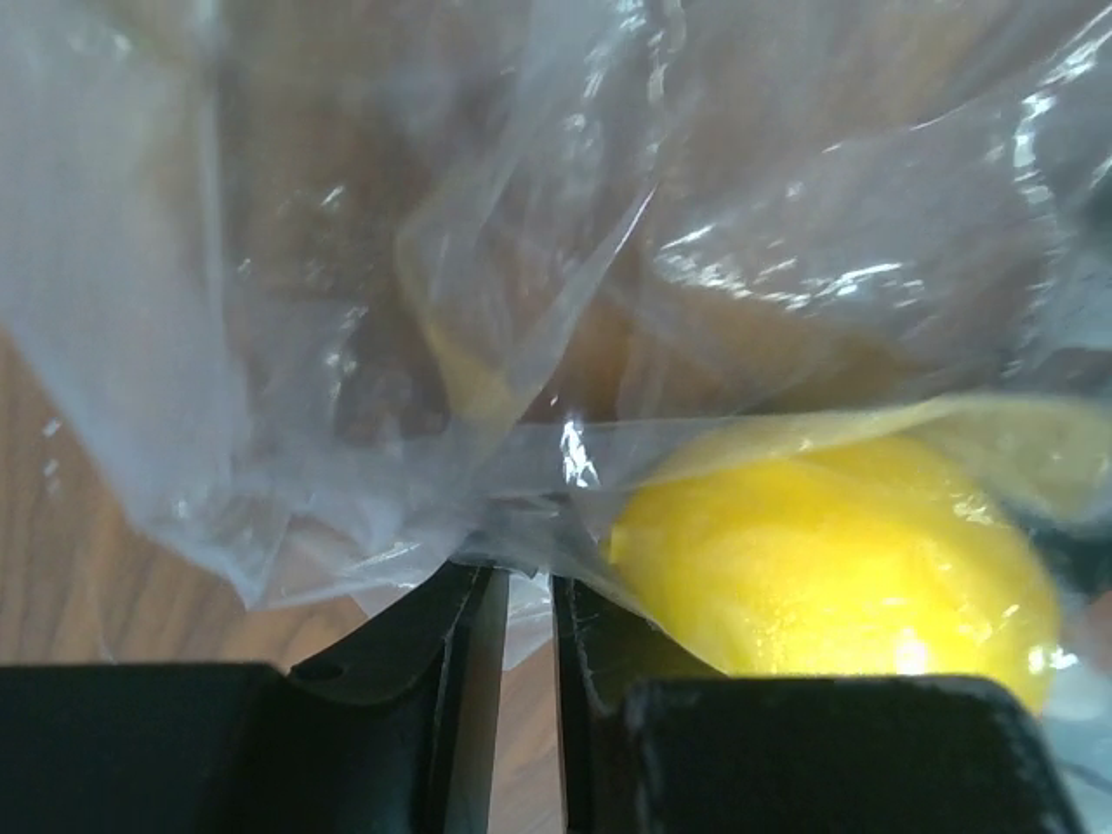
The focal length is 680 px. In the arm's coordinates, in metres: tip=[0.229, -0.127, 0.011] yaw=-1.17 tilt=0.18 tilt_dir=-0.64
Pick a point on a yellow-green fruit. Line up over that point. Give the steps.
Yellow-green fruit: pixel (847, 560)
Spot straight below the gripper: (527, 518)
Gap right in the image ≈ 0.053 m
Gap up in the image ≈ 0.021 m (as if seen from straight overhead; perspective puts the point's pixel below the landing spot)
Image right, in the arm's axes = (cos(yaw), sin(yaw)) = (cos(-1.17), sin(-1.17)) = (0.390, -0.921)
Image up, in the arm's axes = (-sin(yaw), cos(yaw)) = (0.921, 0.390)
Move = gap right × image right + gap up × image up = 0.053 × (0.390, -0.921) + 0.021 × (0.921, 0.390) = (0.040, -0.041) m
Goal = tip + move = (0.229, -0.127) + (0.040, -0.041) = (0.269, -0.168) m
Length of the move = √(0.040² + (-0.041)²) = 0.057 m
Lined up before moving (within 0.02 m)? 0.057 ≥ 0.02, so no
